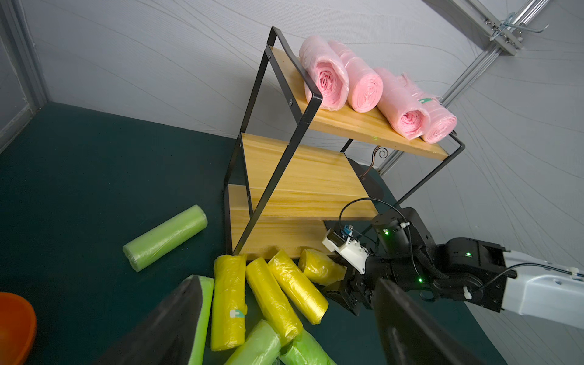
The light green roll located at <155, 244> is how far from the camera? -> 35.6 cm
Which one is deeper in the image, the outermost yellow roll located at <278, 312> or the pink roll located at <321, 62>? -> the outermost yellow roll
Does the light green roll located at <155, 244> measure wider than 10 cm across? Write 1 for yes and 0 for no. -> 0
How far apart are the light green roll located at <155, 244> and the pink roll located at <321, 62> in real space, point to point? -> 37.5 cm
